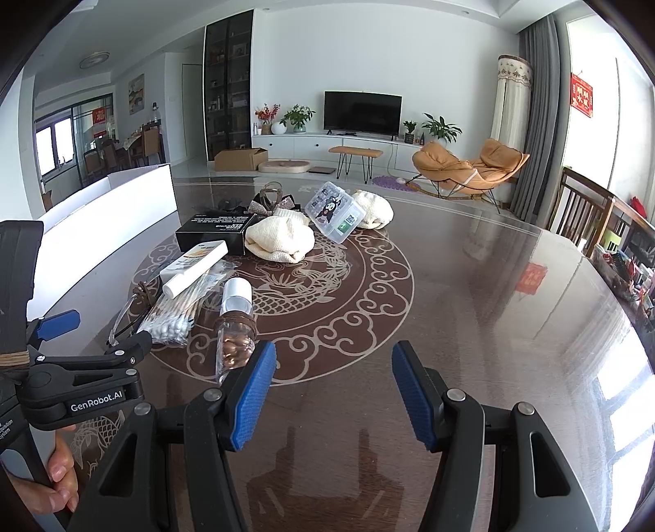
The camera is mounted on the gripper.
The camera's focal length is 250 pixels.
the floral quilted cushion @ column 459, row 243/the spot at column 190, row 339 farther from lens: floral quilted cushion not found
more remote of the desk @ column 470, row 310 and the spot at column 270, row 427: desk @ column 470, row 310
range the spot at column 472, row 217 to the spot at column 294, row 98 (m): 3.02
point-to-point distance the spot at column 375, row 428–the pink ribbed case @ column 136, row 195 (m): no pink ribbed case in view
